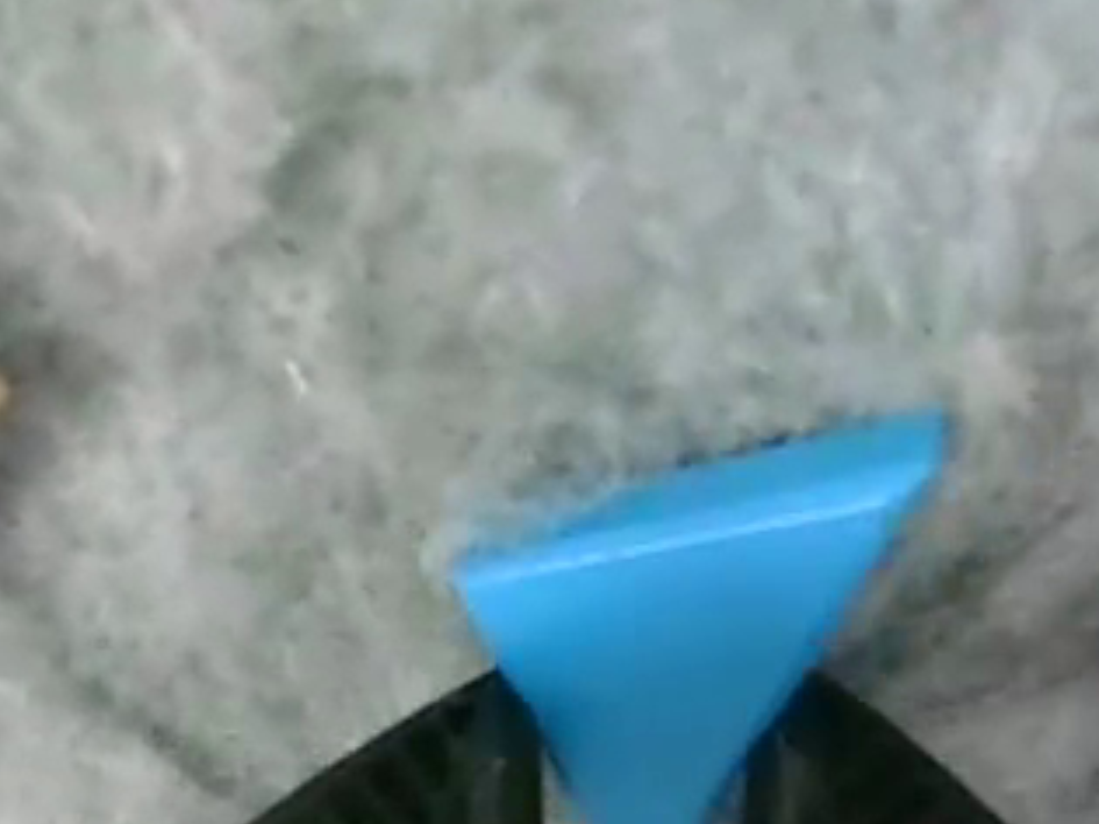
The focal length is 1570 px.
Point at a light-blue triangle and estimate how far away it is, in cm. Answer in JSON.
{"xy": [661, 619], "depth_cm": 10.5}
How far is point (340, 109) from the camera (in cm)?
9.5
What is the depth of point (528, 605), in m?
0.107
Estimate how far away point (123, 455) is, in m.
0.110
